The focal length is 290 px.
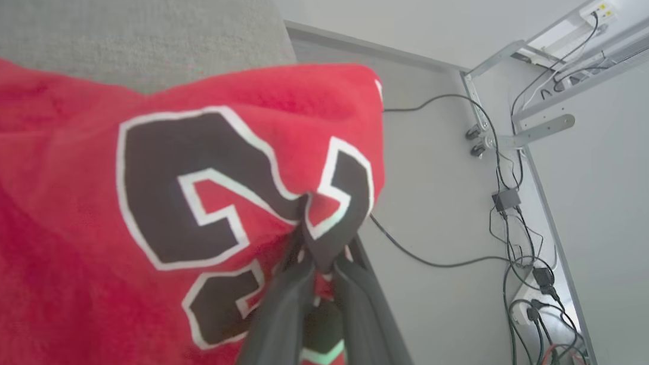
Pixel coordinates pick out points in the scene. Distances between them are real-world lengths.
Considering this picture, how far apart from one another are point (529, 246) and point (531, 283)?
4.08 inches

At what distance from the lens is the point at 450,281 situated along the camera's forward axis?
666 millimetres

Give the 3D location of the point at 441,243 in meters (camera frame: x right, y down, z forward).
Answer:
(0.270, 0.142, 0.685)

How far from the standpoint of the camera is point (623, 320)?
0.73 metres

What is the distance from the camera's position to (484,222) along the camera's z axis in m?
0.78

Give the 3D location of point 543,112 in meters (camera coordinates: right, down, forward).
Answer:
(0.647, -0.207, 0.858)

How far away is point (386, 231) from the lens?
0.62 m

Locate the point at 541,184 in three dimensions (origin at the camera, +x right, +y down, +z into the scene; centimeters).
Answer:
(64.8, 0.7, 87.7)

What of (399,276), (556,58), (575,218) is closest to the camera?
(399,276)

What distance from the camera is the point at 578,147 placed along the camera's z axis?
79.0 centimetres

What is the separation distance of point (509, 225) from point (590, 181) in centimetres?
23.3

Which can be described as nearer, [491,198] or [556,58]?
[491,198]

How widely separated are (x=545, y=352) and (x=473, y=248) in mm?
329

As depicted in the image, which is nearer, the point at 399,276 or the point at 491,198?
the point at 399,276

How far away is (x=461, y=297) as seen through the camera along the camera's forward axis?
66.9 centimetres

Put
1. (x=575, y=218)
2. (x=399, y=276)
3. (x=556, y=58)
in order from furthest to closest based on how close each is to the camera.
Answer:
(x=556, y=58)
(x=575, y=218)
(x=399, y=276)

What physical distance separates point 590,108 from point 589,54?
580 millimetres

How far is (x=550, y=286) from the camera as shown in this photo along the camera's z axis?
2.714 ft

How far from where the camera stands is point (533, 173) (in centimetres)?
89.2

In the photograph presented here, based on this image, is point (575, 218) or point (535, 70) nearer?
point (575, 218)

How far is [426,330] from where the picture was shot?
59.6 centimetres

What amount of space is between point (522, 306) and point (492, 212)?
0.25m

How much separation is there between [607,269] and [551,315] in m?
0.19
